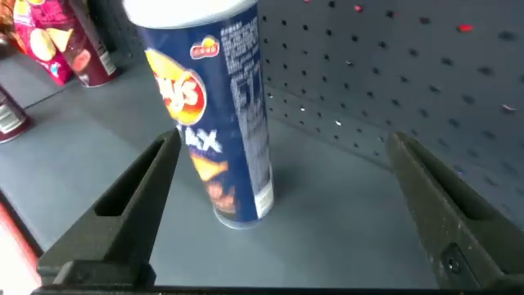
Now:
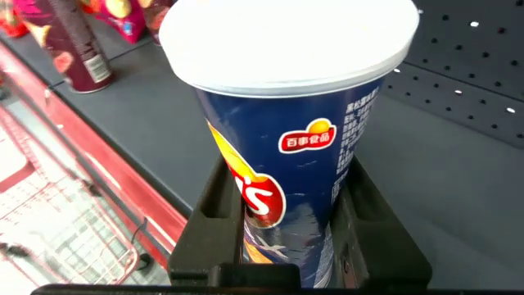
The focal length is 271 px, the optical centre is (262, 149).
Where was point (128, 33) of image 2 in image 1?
[56, 75]
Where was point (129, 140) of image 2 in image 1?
[24, 196]
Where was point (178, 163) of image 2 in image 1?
[67, 220]
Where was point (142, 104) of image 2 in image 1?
[50, 153]
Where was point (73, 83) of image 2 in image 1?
out of view
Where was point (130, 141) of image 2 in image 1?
[25, 197]
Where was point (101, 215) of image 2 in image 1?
hidden
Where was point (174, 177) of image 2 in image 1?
[58, 237]
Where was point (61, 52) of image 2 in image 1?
out of view
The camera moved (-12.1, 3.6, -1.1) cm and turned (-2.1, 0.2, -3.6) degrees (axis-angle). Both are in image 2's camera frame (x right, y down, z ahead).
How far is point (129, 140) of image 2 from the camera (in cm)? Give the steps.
Same point in image 1: (24, 196)
Lens distortion: small
Without the rotation = (24, 196) rotated by (2.1, -0.2, 3.6) degrees = (21, 171)
Disparity in x = 21 - 129 = -108 px
Pixels from centre = 21 - 262 = -241 px
Depth = (focal length * move right - pixels from centre * move ahead) / disparity = (271 * (-12.1) - (-241) * (-1.1)) / (-108) = (-3279.1 - 265.1) / (-108) = -3544.2 / (-108) = 32.8 cm
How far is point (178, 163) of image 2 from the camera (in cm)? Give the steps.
Same point in image 1: (67, 220)
Lens distortion: small
Without the rotation = (67, 220) rotated by (2.1, -0.2, 3.6) degrees = (63, 197)
Disparity in x = 63 - 178 = -115 px
Pixels from centre = 63 - 262 = -199 px
Depth = (focal length * move right - pixels from centre * move ahead) / disparity = (271 * (-12.1) - (-199) * (-1.1)) / (-115) = (-3279.1 - 218.9) / (-115) = -3498 / (-115) = 30.4 cm
